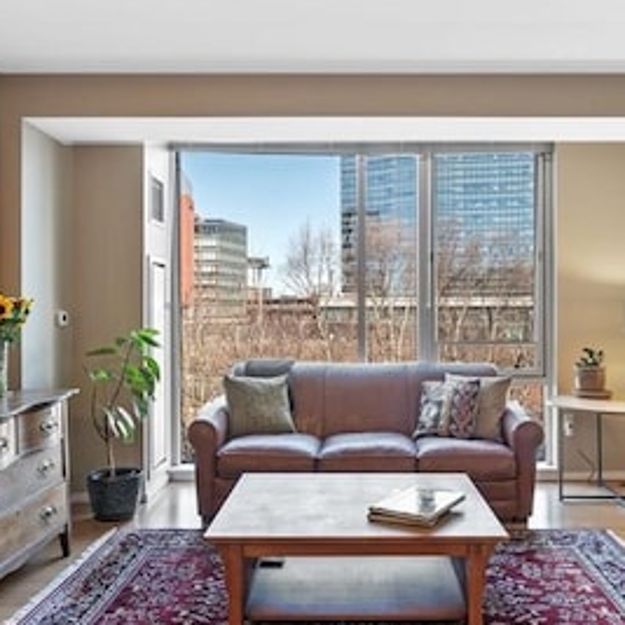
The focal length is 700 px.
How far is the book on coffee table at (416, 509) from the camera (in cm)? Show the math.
Endpoints: (367, 515), (464, 495)
Real span ≈ 38.6 cm
Span in pixels = √((464 - 367)² + (515 - 495)²) = 99 px
Depth = focal length · real span / span in pixels = 700 · 38.6 / 99 = 272.9 cm
